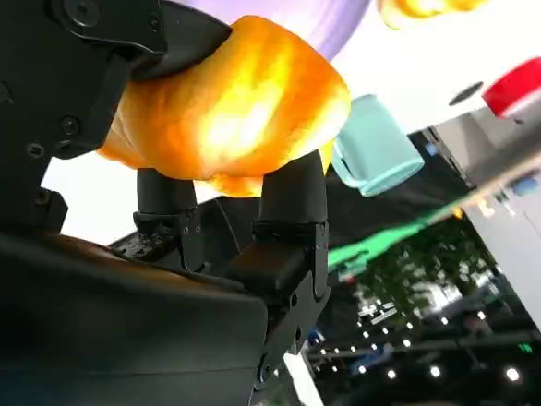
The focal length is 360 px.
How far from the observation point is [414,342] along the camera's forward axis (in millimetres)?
4581

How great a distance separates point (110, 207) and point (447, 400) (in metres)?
5.157

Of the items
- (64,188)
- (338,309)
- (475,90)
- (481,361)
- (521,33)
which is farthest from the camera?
(481,361)

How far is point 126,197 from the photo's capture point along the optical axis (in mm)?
381

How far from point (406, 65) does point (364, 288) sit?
13.010 feet

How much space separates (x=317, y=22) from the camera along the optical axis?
0.249 m

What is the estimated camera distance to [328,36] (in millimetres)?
259

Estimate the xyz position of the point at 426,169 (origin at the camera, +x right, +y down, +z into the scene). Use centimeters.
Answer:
(45.2, -9.8, 104.8)

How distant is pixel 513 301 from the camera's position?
3.808 metres

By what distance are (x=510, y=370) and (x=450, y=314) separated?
2.648 ft

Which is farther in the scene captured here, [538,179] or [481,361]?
[481,361]

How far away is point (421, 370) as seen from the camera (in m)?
4.513

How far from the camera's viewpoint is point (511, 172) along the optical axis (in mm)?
1709

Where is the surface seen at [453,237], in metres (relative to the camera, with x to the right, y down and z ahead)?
(1.909, 0.362, 3.731)

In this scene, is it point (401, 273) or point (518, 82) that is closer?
point (518, 82)

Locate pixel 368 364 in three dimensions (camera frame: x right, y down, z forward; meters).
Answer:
(1.331, 2.189, 4.826)

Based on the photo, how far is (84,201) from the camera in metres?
0.349

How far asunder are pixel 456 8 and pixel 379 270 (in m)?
4.025

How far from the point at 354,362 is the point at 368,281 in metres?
1.502

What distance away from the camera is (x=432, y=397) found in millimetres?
4407

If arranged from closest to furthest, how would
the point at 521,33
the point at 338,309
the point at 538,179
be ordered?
the point at 521,33
the point at 538,179
the point at 338,309

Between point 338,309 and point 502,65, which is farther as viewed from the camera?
point 338,309

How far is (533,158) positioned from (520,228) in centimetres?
78.9
